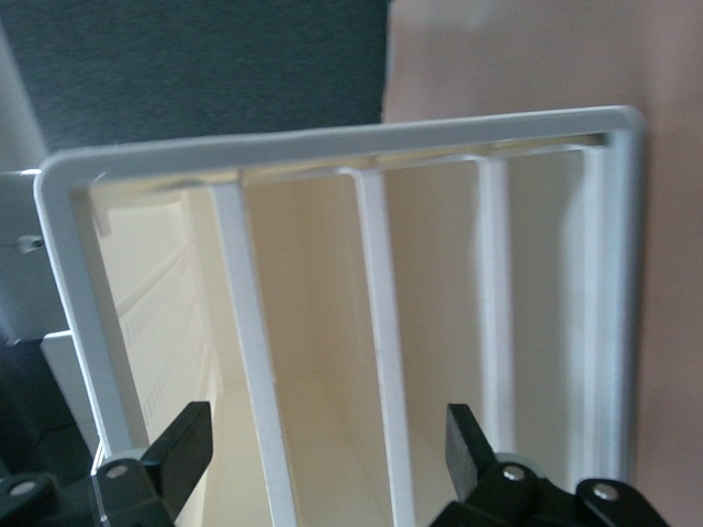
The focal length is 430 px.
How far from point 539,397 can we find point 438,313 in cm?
9.5

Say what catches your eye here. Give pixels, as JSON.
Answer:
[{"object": "drawer", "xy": [154, 328]}]

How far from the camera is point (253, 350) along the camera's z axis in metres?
0.19

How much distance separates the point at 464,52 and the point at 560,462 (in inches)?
14.01

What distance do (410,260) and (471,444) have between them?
14.5 centimetres

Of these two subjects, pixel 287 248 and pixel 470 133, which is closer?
pixel 470 133

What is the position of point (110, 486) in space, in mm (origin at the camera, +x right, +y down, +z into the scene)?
(-58, 52, 100)

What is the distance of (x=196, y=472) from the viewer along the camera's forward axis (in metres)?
0.14

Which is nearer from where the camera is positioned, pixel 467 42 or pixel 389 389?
pixel 389 389

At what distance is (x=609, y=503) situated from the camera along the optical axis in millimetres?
94

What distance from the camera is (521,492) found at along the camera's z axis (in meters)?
0.10

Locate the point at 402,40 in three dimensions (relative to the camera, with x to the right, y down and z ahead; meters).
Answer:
(0.059, -0.285, 0.529)

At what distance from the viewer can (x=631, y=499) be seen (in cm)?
9.6

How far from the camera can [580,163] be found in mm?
240

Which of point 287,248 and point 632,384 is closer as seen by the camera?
point 632,384

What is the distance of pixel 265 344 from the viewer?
19.6cm

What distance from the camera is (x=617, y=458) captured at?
26.9 centimetres

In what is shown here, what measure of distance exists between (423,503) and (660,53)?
11.74 inches
